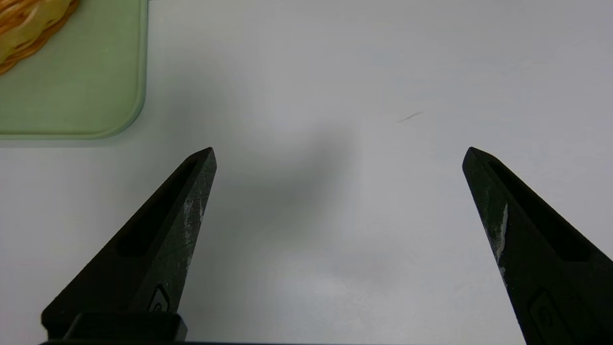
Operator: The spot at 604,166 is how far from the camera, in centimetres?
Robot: ~26.2 centimetres.
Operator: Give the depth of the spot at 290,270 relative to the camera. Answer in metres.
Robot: ~0.233 metres.
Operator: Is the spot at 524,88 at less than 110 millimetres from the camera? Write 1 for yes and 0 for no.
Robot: 0
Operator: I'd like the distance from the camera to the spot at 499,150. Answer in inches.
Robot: ~10.1 inches.
